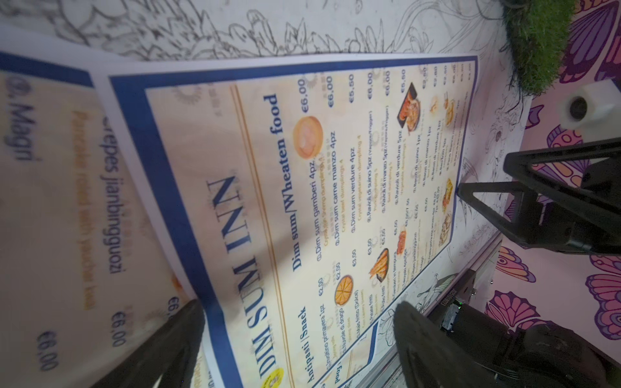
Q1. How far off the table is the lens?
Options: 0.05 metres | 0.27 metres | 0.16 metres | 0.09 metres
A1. 0.09 metres

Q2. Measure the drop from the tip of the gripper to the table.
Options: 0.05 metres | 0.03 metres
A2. 0.03 metres

